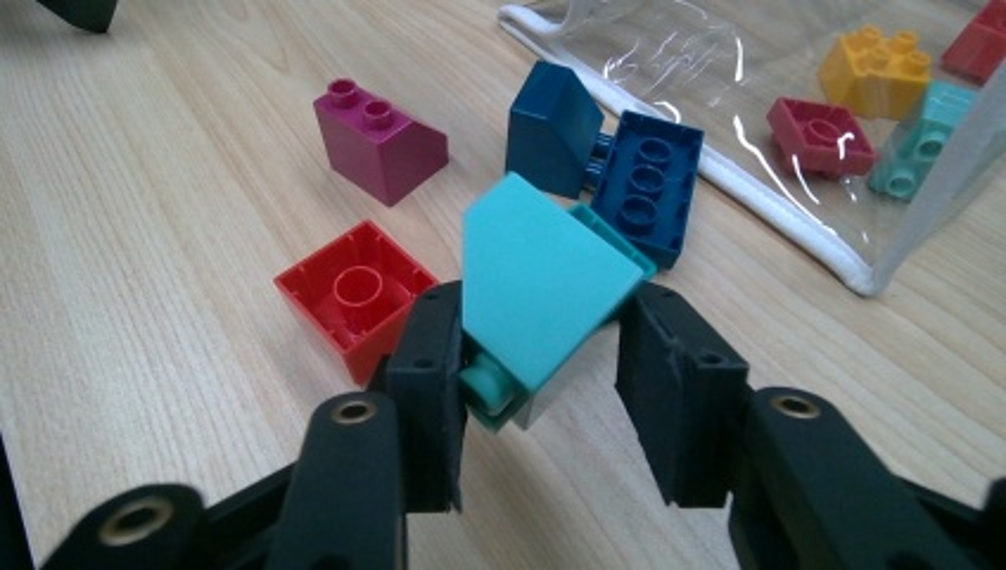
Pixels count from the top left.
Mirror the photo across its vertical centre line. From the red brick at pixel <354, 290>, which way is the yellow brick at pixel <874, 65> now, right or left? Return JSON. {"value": "left"}
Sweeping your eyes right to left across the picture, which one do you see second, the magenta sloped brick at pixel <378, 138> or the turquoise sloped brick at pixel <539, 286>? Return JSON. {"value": "the magenta sloped brick"}
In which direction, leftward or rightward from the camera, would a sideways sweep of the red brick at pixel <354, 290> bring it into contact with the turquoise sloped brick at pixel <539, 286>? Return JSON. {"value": "rightward"}
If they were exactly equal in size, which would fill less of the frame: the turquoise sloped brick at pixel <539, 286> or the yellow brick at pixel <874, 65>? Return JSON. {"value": "the yellow brick"}
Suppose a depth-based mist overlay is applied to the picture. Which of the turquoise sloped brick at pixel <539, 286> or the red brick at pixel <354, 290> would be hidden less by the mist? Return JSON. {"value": "the turquoise sloped brick"}
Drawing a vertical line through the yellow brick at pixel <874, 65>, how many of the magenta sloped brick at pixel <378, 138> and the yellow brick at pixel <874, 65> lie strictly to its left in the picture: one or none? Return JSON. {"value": "one"}
